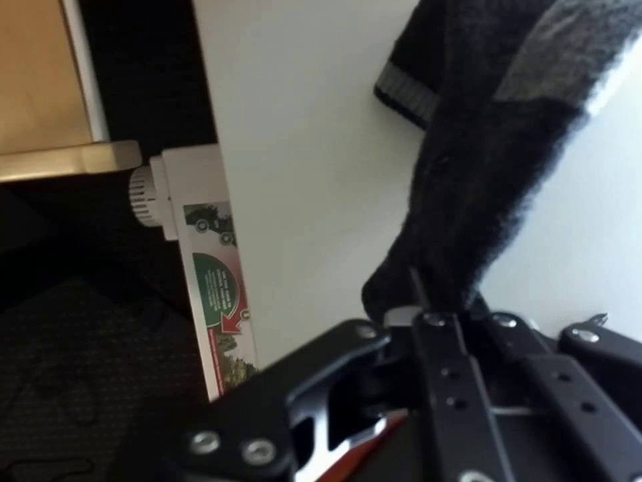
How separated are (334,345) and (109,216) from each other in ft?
3.638

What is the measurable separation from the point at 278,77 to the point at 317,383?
0.180 meters

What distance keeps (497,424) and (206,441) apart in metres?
0.053

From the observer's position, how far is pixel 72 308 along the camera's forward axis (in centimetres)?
119.7

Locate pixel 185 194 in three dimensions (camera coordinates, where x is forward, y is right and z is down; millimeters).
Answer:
(444, -119, -41)

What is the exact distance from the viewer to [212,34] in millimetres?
243

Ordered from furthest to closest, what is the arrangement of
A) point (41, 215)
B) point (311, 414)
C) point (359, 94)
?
point (41, 215)
point (359, 94)
point (311, 414)

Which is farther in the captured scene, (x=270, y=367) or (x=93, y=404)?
(x=93, y=404)

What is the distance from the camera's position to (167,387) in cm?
123.3

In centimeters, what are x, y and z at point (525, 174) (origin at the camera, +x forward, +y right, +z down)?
(12.0, 5.2, -1.7)

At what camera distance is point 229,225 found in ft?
1.457

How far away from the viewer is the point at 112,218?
111.7cm

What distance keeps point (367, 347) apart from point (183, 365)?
1182mm

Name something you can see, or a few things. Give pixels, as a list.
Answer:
- sock [485,154]

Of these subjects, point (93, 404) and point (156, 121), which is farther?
point (93, 404)

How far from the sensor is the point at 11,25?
0.330 m

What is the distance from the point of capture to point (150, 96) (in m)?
1.042

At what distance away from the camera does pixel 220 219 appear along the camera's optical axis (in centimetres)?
44.4
